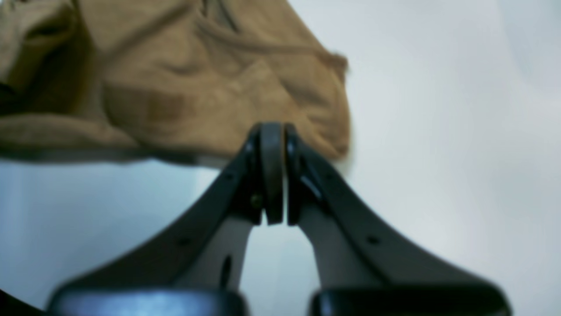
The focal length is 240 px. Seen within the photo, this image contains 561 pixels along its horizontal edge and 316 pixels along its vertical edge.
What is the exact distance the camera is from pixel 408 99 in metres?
0.212

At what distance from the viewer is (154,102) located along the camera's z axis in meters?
0.180

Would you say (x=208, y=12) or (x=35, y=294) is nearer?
(x=35, y=294)

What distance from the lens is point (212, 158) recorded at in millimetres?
183

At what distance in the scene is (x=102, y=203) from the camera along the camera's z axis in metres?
0.176

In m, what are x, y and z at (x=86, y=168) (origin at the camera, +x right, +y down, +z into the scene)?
(-0.148, 0.008, 0.181)

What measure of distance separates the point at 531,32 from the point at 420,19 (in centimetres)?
12.0

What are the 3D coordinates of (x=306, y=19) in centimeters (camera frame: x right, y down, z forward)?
(2.4, -13.2, 22.9)

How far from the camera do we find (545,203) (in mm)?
195

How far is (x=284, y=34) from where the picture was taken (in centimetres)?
21.6

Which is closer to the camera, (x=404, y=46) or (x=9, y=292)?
(x=9, y=292)

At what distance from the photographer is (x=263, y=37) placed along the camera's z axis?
210mm

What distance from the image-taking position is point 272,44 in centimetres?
20.7

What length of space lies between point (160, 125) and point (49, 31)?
11.4cm

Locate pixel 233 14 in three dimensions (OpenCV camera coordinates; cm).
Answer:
(-4.2, -12.9, 21.4)

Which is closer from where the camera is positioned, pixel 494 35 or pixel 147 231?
pixel 147 231

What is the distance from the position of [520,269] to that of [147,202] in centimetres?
28.7

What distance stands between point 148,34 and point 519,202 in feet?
1.125

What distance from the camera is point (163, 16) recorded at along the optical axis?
213 millimetres

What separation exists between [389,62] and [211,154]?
0.180 m

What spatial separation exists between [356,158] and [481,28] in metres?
0.196
